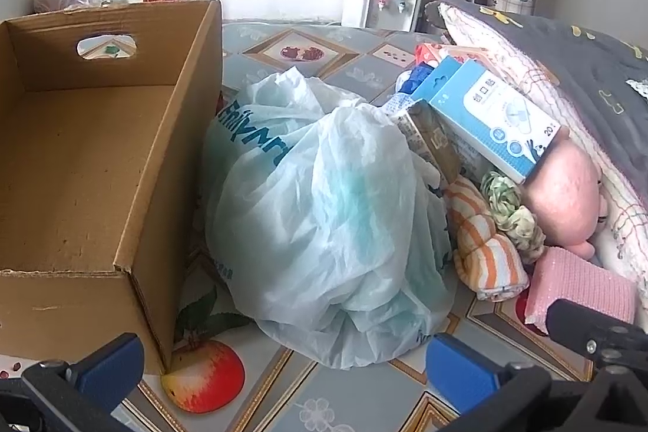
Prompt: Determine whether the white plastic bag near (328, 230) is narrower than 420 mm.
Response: Yes.

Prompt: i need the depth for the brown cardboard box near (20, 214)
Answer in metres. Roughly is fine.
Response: About 0.36 m.

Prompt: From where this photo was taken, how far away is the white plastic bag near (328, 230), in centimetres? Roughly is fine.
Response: About 27 cm.

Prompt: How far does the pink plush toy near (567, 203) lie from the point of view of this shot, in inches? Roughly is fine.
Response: About 14 in.

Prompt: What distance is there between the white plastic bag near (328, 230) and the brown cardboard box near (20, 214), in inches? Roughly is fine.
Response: About 11 in.

